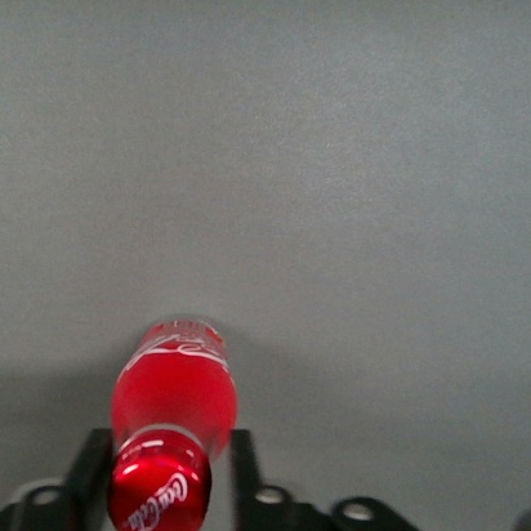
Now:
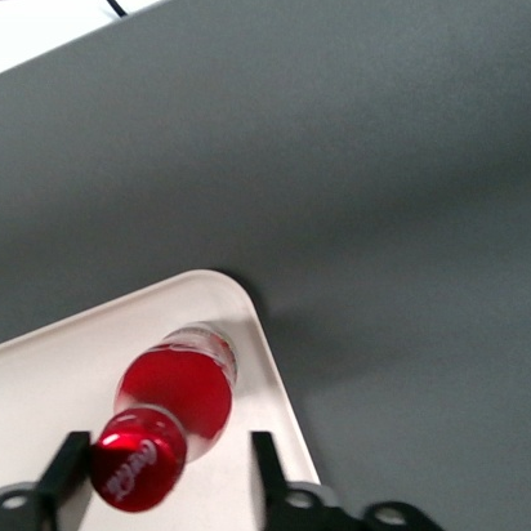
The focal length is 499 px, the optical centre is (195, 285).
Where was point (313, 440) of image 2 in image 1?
out of view
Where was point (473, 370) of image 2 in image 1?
[70, 29]
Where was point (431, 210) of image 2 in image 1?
out of view
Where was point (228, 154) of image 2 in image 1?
out of view
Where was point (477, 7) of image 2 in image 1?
out of view
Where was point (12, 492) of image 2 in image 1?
on the gripper
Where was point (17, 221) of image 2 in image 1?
out of view
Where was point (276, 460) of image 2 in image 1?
on the gripper
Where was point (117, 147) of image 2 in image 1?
out of view
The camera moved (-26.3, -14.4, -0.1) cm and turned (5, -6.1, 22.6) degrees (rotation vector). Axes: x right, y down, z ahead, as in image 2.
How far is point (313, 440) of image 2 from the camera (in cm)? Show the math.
In image 1: out of view, so can't triangulate
Estimated depth ~ 31.6 cm
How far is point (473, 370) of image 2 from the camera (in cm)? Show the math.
In image 1: (70, 29)
Lens distortion: small
With the camera's turn undone = (70, 29) rotated by (-5, 6.1, -22.6) degrees = (53, 140)
Parallax in x = 53 - 473 = -420 px
Pixels from centre = 53 - 195 = -142 px
Depth = (focal length * move right - pixels from centre * move ahead) / parallax = (499 * (-26.3) - (-142) * (-0.1)) / (-420) = (-13123.7 - 14.2) / (-420) = -13137.9 / (-420) = 31.3 cm
